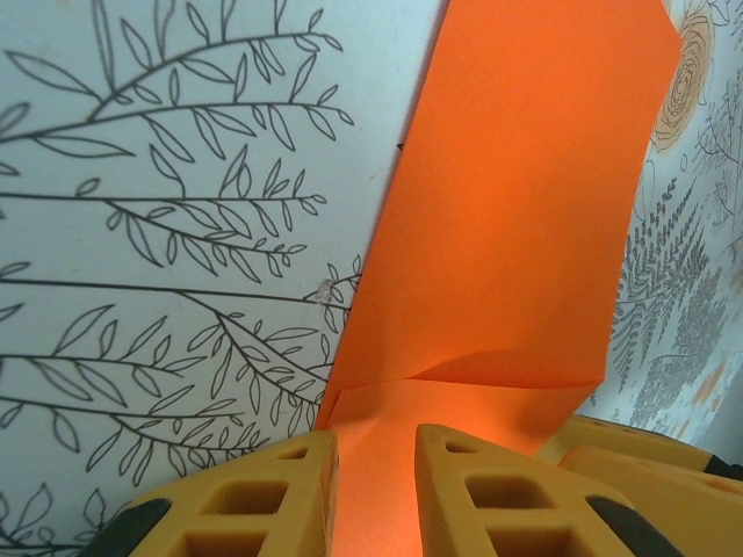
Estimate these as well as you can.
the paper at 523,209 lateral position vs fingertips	right by 0.034 m
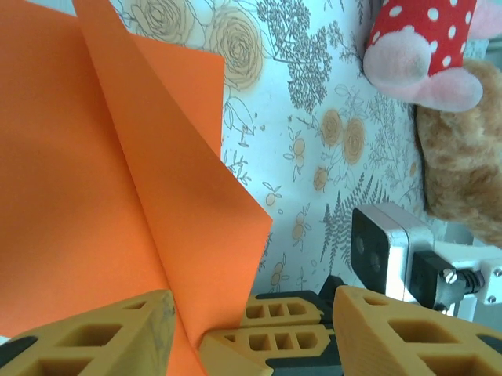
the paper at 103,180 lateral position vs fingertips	left by 0.057 m
